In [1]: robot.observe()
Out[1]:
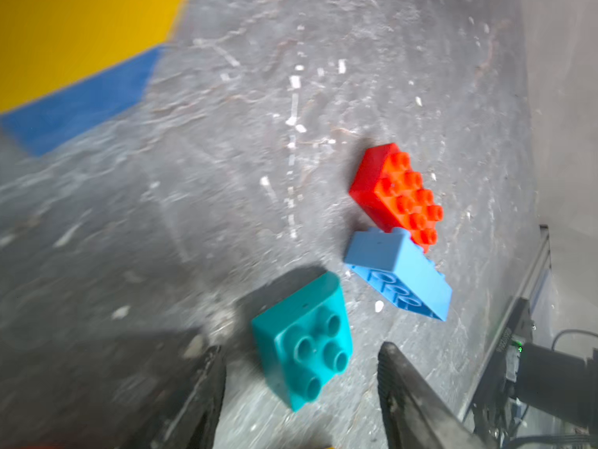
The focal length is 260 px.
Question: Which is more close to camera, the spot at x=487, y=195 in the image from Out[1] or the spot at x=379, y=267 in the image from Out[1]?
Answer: spot at x=379, y=267 in the image from Out[1]

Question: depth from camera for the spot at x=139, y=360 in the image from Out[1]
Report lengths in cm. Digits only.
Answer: 8.7

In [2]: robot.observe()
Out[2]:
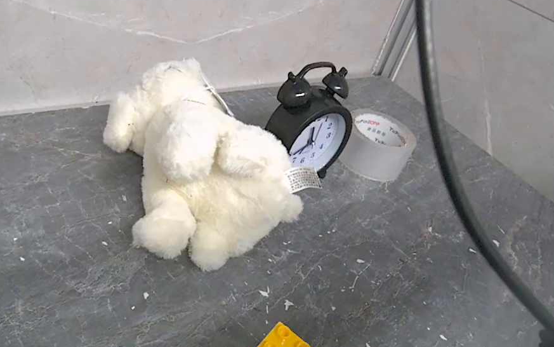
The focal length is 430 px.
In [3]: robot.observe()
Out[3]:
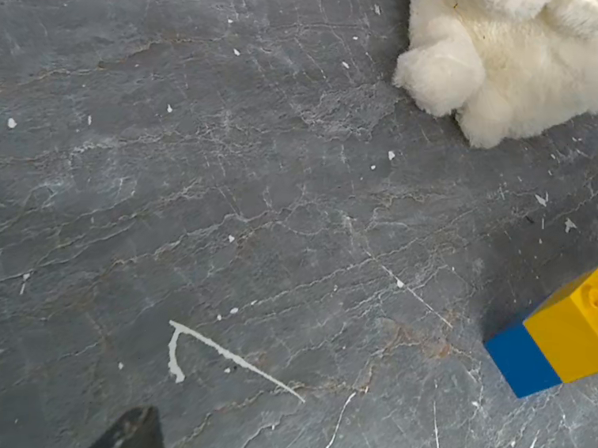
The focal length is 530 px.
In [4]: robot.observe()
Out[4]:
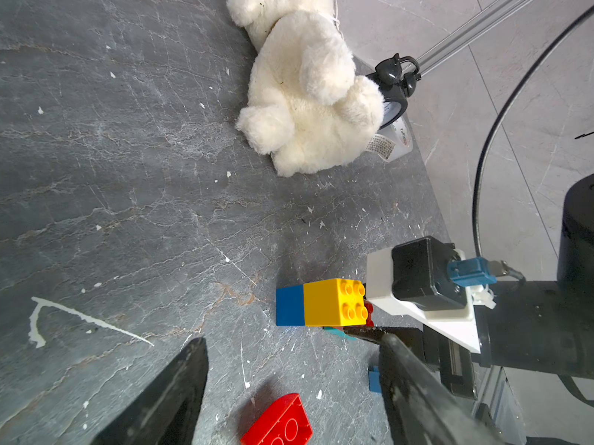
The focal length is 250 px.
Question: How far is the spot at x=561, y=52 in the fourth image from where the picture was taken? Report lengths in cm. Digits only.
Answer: 53.6

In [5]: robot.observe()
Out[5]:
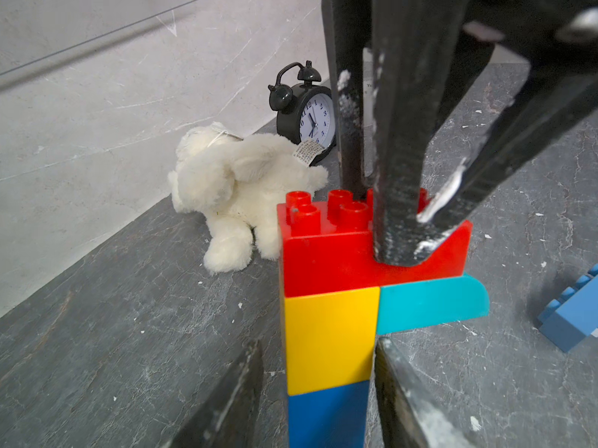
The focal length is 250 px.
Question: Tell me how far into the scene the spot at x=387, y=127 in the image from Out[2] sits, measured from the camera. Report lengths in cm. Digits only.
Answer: 64.5

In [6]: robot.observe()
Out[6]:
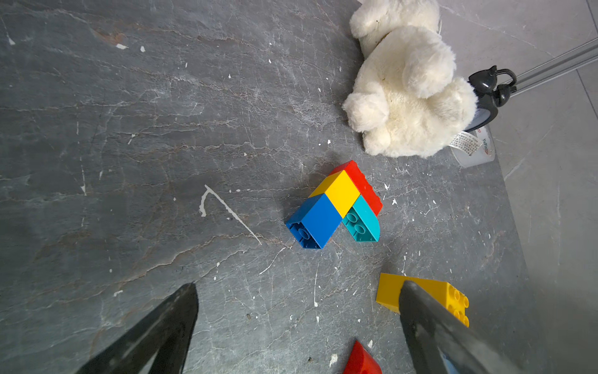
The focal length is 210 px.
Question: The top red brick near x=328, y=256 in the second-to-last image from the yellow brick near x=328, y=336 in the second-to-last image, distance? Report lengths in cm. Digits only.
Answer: 2.6

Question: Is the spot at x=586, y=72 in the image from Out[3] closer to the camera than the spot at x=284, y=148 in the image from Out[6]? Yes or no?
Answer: no

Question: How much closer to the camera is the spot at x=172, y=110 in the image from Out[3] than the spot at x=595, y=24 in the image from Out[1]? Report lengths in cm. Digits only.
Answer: 6.9

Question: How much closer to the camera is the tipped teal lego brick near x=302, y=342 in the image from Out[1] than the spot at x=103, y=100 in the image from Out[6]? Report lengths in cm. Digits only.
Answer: 5.9

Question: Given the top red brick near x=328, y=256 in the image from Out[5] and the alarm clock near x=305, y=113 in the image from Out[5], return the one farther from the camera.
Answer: alarm clock

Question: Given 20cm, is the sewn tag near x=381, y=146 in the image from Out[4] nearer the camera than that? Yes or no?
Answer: no

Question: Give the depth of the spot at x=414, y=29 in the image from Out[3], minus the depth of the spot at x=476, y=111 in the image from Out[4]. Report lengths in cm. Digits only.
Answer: -30.0

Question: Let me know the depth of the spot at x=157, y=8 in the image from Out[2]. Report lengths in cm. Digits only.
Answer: 58.2

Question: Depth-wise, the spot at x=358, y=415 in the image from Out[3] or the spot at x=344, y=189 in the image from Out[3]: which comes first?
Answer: spot at x=358, y=415 in the image from Out[3]

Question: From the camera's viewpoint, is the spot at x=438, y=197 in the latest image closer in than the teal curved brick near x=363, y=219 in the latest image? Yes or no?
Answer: no

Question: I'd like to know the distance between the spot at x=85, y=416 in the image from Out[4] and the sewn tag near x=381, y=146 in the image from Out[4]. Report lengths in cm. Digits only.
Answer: 32.0

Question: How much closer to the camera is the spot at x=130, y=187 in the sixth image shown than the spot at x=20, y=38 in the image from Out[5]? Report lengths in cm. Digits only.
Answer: 17.5

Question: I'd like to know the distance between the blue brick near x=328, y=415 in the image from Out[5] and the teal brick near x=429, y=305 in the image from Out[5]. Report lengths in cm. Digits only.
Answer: 5.2

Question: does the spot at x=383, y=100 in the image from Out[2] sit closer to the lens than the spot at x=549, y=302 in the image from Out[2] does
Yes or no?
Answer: no

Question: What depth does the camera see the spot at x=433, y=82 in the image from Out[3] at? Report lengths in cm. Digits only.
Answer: 30.4

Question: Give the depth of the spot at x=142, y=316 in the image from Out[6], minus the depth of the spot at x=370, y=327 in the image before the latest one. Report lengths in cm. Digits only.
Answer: 6.0

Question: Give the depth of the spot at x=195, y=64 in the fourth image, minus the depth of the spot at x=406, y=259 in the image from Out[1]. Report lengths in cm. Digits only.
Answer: 11.9

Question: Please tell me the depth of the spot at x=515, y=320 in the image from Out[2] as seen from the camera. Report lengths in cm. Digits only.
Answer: 47.1

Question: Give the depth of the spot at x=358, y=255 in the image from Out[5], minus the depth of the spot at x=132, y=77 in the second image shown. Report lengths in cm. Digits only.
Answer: -53.4

